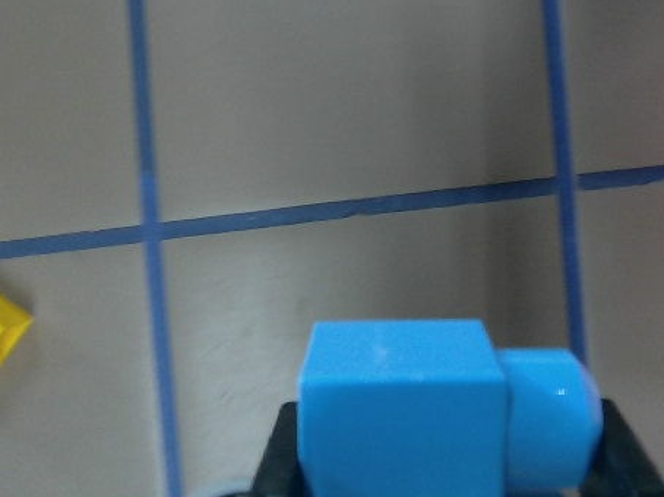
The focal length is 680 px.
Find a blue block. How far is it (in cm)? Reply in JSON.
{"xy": [402, 396], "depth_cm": 12.1}
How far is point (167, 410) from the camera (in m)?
0.399
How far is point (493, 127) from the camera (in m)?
0.398
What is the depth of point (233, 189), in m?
0.398
